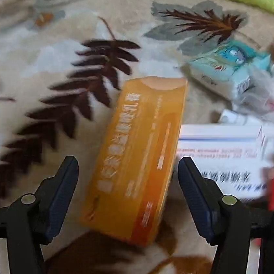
Does the orange box at (140,157) measure less than 0.08 m from side to side? -> Yep.
Tell me how far into the scene the leaf-print blanket at (27,65) sits, measured from the camera. -> 0.186 m.
